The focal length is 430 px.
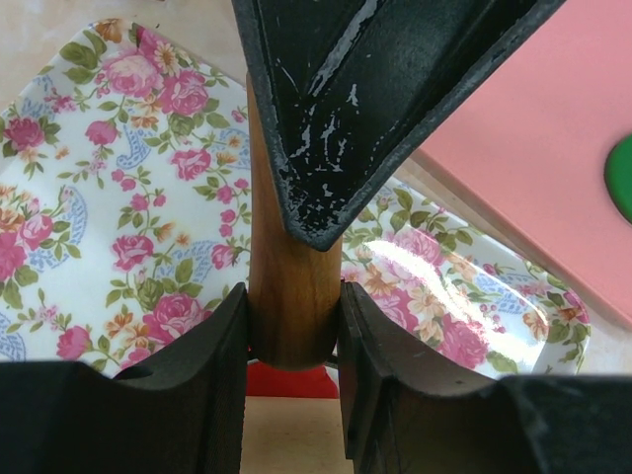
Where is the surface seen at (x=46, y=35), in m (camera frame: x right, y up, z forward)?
(-0.152, 0.114, 0.233)

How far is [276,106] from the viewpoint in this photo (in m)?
0.086

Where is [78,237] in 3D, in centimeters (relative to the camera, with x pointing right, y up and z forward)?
(-11.7, 0.0, 20.4)

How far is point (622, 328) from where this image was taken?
0.724ft

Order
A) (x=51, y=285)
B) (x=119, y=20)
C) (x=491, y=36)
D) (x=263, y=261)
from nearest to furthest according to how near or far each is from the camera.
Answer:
1. (x=491, y=36)
2. (x=263, y=261)
3. (x=51, y=285)
4. (x=119, y=20)

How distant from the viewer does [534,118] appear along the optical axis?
0.243 meters

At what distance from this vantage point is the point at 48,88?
0.213m

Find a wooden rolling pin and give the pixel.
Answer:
(289, 286)

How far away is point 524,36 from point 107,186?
7.84 inches

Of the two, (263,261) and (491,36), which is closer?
(491,36)

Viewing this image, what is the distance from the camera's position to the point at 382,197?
0.221 meters

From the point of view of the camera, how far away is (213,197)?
215 millimetres

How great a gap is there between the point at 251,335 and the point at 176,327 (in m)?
0.086

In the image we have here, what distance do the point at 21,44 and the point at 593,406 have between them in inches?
11.66

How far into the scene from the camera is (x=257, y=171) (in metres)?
0.106

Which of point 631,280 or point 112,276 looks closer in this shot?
point 112,276

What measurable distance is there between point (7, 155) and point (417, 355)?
0.740 ft

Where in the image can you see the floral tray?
(72, 197)

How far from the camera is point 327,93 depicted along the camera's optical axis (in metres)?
0.085
